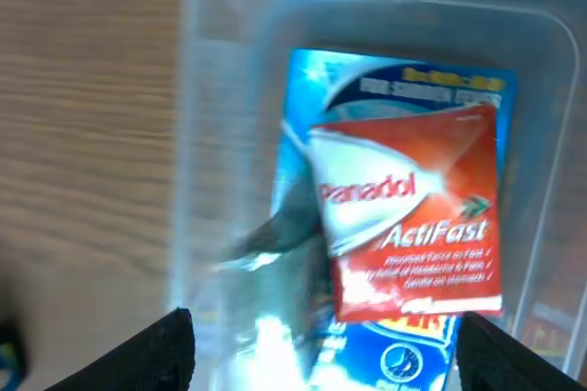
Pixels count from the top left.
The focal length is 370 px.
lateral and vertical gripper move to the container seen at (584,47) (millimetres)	right: 127, up: 66
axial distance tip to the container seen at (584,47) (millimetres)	127
